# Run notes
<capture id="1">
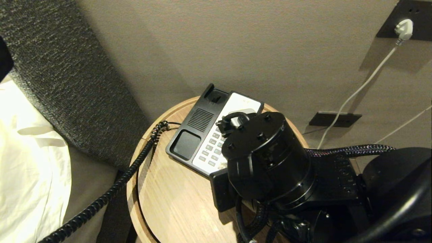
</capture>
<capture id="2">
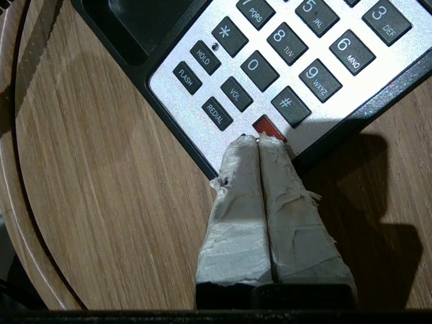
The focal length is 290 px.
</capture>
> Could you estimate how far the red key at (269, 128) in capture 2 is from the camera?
5.0 in.
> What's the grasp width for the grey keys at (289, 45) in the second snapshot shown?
0.4 in.
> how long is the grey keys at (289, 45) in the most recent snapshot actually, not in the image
0.6 in.
